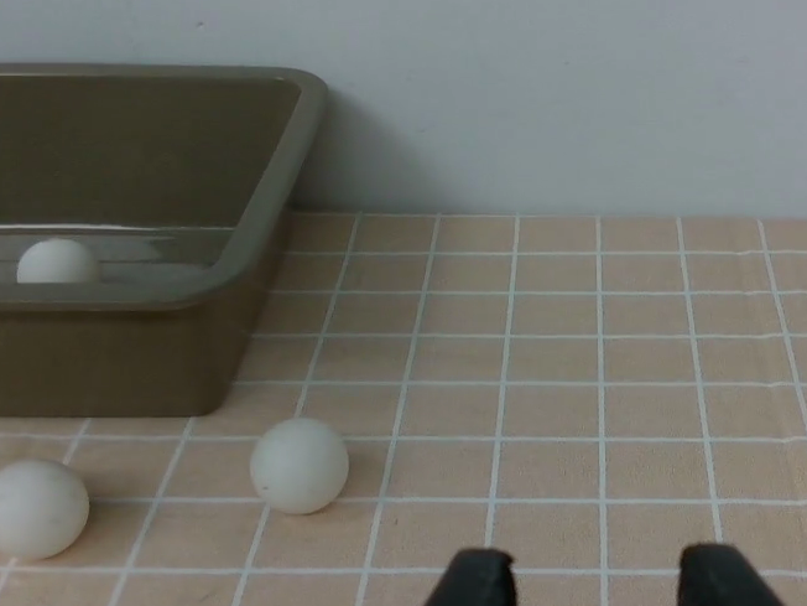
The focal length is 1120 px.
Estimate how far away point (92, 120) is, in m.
0.633
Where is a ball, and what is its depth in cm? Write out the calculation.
Pixel: (297, 455)
Edges: (250, 465), (348, 465)
Span in the image = 348 - 250 = 98 px
Physical span ≈ 4.0 cm
Depth = focal length · physical span / span in the image = 1120 · 4.0 / 98 = 45.7 cm
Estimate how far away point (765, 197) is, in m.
0.675
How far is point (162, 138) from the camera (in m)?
0.638
